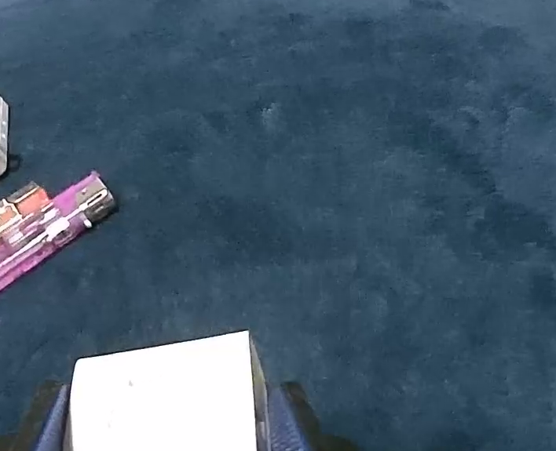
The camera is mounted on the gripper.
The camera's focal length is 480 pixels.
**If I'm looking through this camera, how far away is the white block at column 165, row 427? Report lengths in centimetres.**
approx. 9 centimetres

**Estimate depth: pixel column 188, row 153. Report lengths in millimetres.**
approx. 186 millimetres

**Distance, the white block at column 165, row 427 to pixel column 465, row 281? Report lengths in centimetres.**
approx. 9 centimetres

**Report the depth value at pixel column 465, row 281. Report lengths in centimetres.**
approx. 14 centimetres

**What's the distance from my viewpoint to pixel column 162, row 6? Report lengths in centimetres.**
approx. 29 centimetres

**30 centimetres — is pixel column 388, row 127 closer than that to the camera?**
yes

